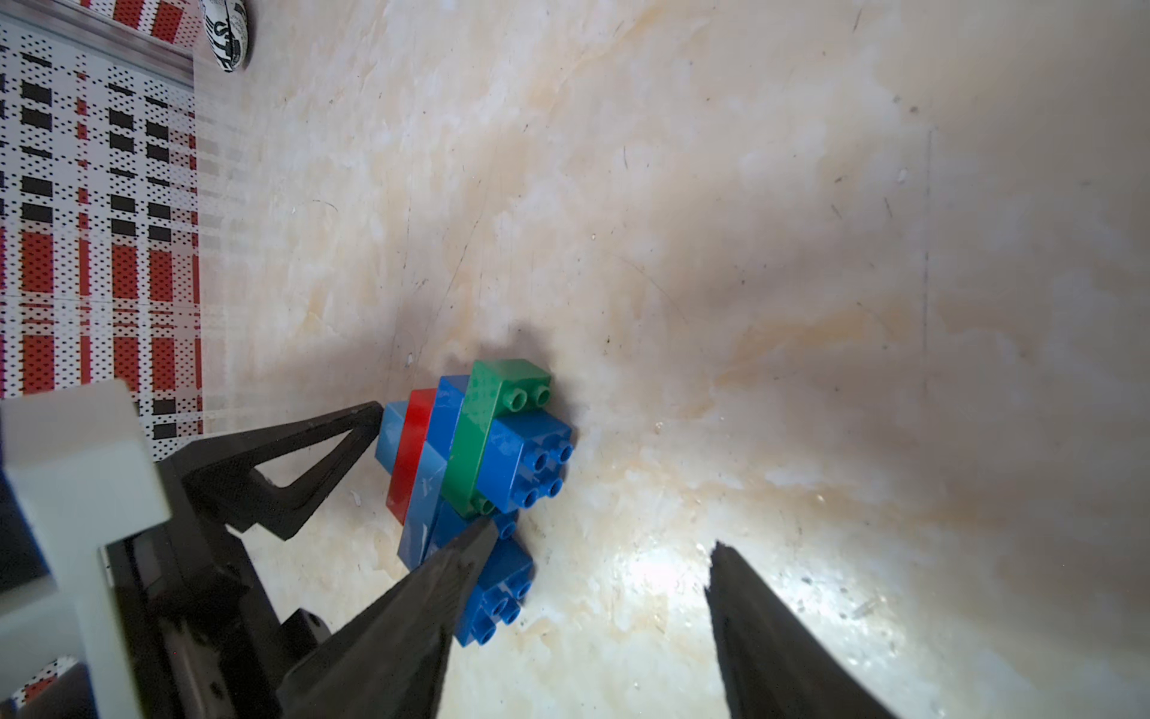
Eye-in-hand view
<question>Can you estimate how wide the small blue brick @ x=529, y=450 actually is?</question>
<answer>3.4 cm.</answer>
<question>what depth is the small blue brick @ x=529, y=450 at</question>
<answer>16.4 cm.</answer>
